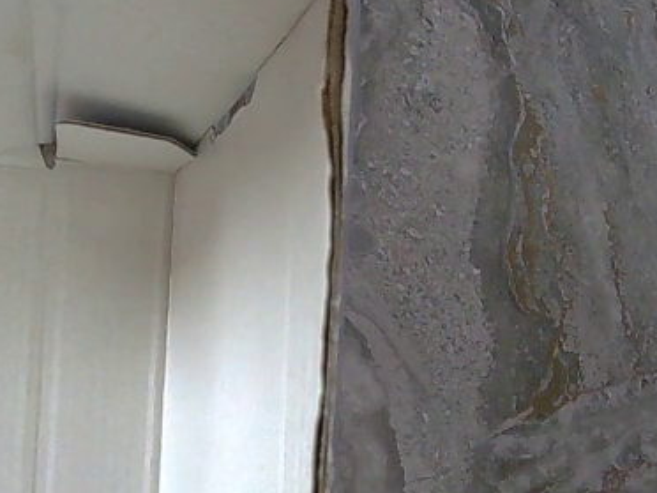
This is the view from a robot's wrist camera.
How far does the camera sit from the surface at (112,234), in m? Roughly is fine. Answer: It's roughly 0.21 meters from the lens.
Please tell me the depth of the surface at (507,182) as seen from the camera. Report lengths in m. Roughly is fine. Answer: Close to 0.27 meters.
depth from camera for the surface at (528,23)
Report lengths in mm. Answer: It's about 285 millimeters away.
